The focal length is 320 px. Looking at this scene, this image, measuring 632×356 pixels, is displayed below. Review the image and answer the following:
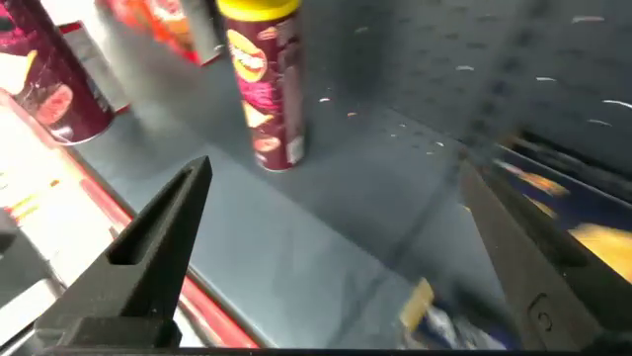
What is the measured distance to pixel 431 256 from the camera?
35.9 centimetres

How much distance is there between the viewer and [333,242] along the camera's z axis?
370mm

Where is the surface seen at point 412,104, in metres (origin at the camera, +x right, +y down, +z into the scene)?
(0.124, -0.093, 0.408)

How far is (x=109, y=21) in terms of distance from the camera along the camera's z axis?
0.68 metres

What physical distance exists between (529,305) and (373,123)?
402 millimetres

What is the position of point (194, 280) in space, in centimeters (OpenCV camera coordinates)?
(-13.1, 11.2, 35.1)

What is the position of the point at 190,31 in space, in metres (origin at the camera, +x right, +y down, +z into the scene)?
(-0.203, -0.239, 0.523)

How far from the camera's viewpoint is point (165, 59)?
1.934 ft

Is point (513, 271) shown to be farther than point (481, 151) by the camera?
No

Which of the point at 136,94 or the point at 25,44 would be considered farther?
the point at 136,94

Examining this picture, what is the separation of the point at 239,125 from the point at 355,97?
0.18m

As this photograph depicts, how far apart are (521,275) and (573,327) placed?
0.062 feet

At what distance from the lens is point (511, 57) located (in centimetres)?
29.9

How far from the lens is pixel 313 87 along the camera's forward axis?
49.9 cm

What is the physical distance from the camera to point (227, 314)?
1.078 feet

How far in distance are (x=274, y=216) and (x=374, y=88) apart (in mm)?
213

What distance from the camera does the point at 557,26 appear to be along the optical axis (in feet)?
0.86

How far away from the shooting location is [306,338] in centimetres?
30.7

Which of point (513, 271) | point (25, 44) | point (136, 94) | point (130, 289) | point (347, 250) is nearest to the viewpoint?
point (130, 289)

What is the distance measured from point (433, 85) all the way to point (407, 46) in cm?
5.3

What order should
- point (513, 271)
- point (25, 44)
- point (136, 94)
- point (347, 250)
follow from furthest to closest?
point (136, 94) > point (347, 250) > point (25, 44) > point (513, 271)

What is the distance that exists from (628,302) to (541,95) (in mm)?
298

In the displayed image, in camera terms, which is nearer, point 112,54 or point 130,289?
point 130,289
